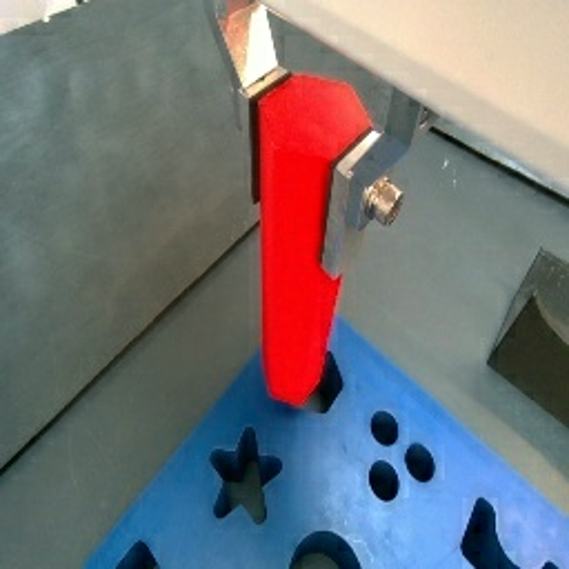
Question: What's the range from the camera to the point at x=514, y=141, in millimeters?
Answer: ~65 mm

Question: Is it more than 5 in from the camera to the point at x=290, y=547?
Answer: Yes

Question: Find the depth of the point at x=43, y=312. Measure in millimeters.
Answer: ~280 mm

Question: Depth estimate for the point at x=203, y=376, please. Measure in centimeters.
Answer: ~30.7 cm

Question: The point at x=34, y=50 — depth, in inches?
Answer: ~10.9 in

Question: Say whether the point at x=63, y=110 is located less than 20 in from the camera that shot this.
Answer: Yes

